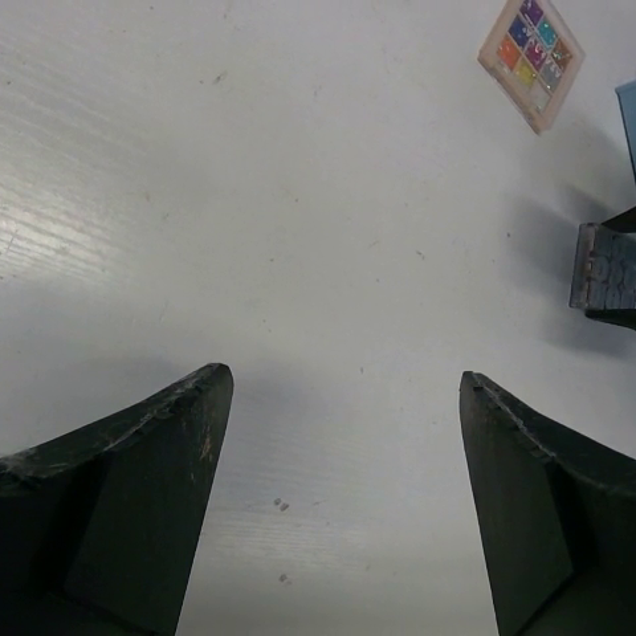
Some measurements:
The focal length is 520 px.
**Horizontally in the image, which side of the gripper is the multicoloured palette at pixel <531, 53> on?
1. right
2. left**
1.

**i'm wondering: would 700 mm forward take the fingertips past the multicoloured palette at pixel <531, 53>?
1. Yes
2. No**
1.

